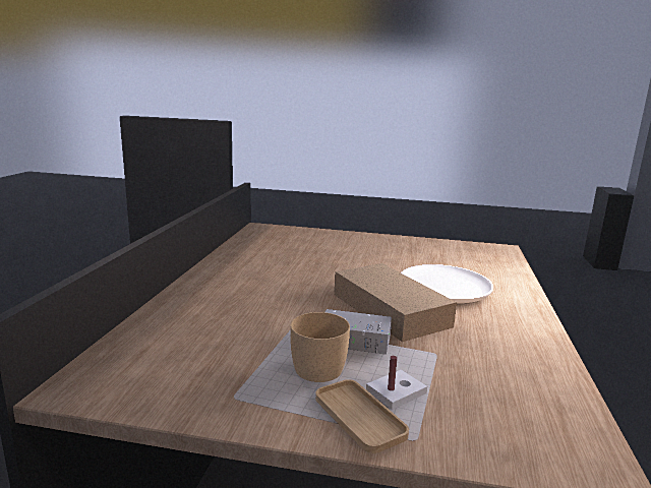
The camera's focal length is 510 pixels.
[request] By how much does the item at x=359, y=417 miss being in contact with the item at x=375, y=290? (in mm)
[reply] Around 185 mm
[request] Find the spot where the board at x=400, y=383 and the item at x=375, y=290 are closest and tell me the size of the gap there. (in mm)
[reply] Around 122 mm
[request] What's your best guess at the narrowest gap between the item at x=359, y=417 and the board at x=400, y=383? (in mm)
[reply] Around 9 mm
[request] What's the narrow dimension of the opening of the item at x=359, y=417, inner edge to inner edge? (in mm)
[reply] Around 68 mm
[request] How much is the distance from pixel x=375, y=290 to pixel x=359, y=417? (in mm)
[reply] Around 361 mm
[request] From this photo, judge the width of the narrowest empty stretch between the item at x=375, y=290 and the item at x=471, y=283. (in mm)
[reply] Around 17 mm
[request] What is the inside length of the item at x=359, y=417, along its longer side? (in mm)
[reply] Around 145 mm
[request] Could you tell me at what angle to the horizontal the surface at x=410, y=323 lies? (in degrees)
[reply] Around 90°
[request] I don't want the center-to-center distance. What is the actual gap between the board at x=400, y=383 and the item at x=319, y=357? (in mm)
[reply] Around 53 mm
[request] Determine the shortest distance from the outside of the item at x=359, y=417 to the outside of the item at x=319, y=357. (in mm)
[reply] Around 20 mm
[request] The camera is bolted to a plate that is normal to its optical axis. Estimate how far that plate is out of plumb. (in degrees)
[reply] Around 18°
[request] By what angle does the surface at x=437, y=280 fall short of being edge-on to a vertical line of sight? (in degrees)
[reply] Around 90°
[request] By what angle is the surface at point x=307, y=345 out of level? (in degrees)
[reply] Around 89°
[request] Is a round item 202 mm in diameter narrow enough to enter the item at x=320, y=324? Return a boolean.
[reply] False
